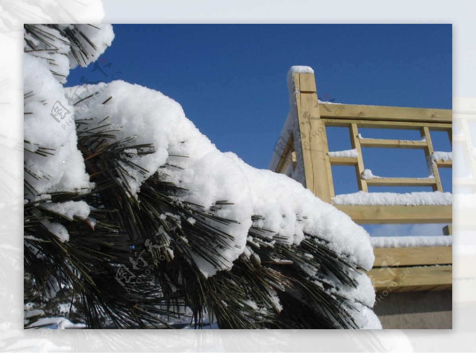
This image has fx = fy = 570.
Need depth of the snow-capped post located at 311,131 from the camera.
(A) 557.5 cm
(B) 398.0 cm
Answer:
(B)
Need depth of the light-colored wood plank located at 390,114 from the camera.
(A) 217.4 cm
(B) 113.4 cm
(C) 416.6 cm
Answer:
(C)
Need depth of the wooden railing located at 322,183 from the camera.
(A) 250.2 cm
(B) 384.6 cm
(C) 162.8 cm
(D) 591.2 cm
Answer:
(B)
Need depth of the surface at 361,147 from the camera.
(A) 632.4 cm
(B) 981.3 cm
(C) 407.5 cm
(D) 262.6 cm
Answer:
(C)
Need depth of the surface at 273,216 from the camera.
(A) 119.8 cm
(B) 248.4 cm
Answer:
(B)
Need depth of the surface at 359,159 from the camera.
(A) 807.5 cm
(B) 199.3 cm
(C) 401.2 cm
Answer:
(C)
